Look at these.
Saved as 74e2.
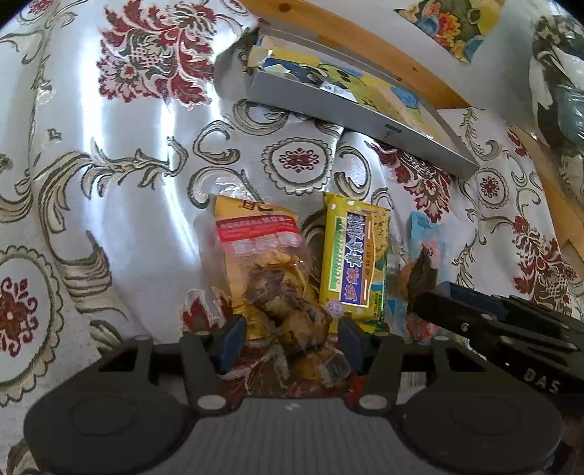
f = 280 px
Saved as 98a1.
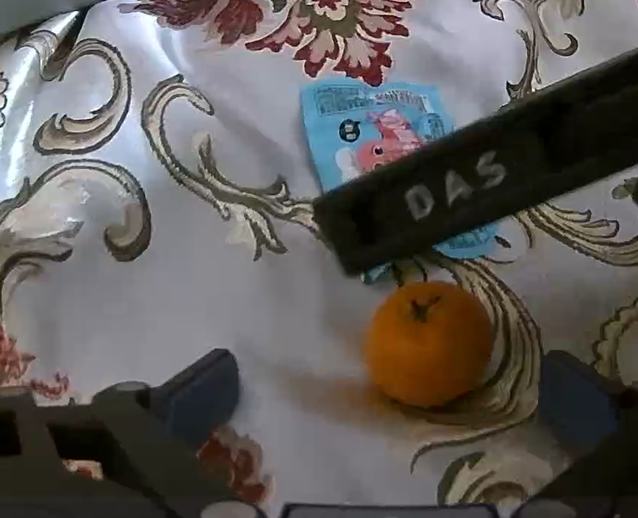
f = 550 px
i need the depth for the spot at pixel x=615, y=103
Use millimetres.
93
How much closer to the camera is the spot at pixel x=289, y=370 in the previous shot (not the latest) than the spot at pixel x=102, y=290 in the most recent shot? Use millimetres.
34
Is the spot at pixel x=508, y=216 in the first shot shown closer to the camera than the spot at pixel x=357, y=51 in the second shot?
nope
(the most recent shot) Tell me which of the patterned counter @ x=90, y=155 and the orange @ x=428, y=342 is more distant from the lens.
patterned counter
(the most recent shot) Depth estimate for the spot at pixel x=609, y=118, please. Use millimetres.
95
